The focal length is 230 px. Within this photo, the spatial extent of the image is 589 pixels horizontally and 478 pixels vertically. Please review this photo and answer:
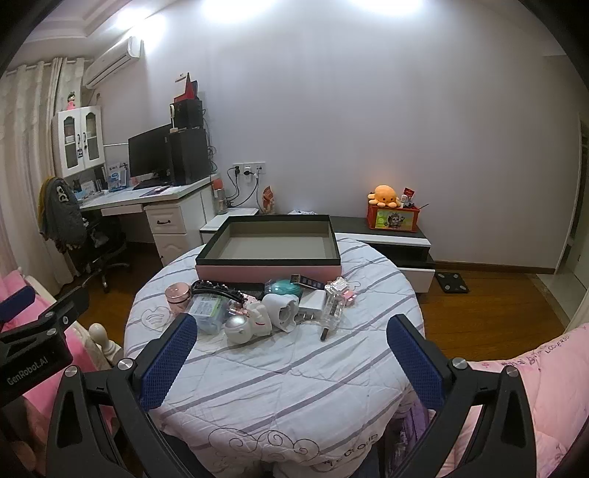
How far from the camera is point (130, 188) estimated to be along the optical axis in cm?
162.0

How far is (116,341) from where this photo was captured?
1079 mm

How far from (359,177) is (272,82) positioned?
2.980 feet

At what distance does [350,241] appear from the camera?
584 millimetres

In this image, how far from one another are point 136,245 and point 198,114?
1663 mm

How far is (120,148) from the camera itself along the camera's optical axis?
164.0 cm

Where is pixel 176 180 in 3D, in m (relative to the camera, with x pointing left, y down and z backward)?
(0.765, -0.481, -1.330)

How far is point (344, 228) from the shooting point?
1.430 meters

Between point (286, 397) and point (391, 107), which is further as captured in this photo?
point (391, 107)

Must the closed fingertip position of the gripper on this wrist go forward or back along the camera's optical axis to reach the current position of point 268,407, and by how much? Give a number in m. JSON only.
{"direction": "forward", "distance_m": 0.093}

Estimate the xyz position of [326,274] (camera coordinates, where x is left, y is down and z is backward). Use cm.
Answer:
(-6.7, 4.1, -41.7)

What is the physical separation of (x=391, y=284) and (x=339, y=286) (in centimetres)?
11.9

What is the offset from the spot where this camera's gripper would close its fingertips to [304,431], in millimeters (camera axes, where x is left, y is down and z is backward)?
(-14, 163, -65)

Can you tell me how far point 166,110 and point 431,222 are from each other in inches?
91.14

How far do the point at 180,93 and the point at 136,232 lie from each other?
1.603 m

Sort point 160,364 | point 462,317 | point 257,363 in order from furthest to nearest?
1. point 462,317
2. point 257,363
3. point 160,364

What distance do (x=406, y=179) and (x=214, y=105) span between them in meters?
1.494

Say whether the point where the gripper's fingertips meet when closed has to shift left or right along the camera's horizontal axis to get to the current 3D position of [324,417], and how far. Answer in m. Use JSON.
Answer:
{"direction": "right", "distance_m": 0.038}

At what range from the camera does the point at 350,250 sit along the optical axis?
540 mm

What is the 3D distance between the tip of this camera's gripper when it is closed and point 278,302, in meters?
0.206

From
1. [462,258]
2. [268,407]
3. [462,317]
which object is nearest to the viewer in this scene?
[268,407]

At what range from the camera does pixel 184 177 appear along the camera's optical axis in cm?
132.0

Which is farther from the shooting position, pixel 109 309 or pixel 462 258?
pixel 462 258

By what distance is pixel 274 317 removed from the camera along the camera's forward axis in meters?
0.333

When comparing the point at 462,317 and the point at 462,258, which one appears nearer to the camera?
the point at 462,317

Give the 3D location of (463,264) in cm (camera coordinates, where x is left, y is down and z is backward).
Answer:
(-153.1, 11.0, -158.3)

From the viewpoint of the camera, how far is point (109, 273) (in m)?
1.739
